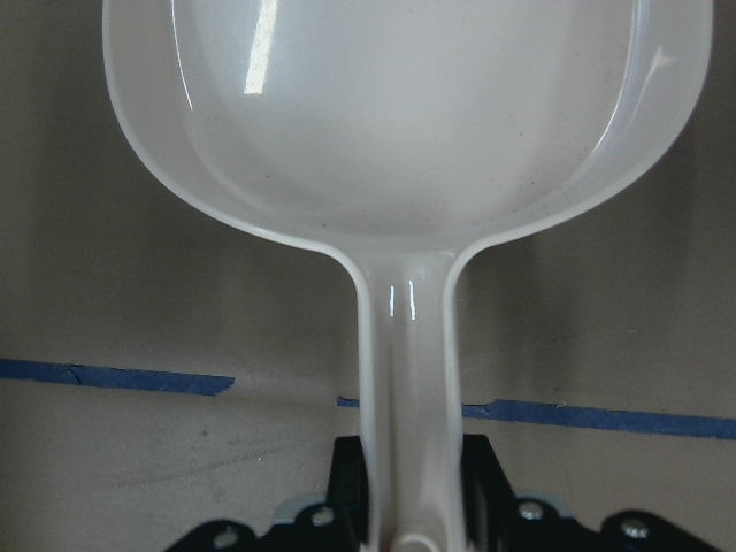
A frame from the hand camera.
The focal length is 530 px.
Input: Find the distance between the point at (338,441) and the camera. Use centimetres.
Output: Depth: 15.4 centimeters.
Input: What depth would a depth sensor at the camera report for the point at (590,204)? Use centimetres.
Output: The depth is 18.2 centimeters.
Input: How far away from the viewer does the point at (74,151) sit? Use centimetres.
Output: 25.9 centimeters from the camera.
